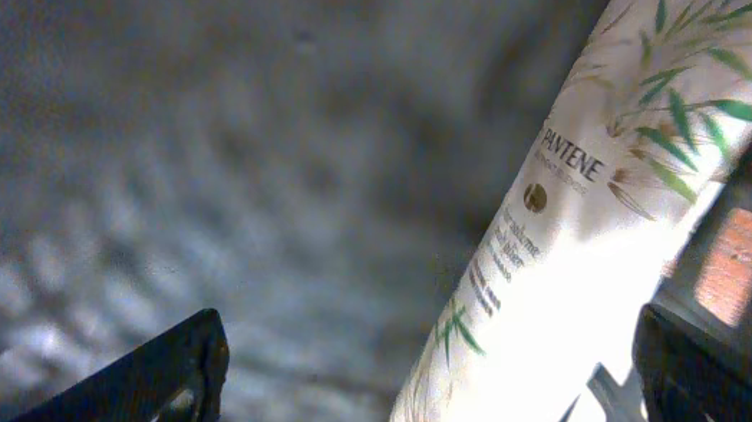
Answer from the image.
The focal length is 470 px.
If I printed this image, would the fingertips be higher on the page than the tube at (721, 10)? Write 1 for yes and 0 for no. 0
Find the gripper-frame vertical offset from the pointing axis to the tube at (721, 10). 5.7 centimetres up
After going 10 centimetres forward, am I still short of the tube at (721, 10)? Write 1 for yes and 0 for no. 0
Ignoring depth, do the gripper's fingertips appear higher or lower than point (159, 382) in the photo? higher
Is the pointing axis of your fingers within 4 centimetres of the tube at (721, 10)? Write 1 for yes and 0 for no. 0
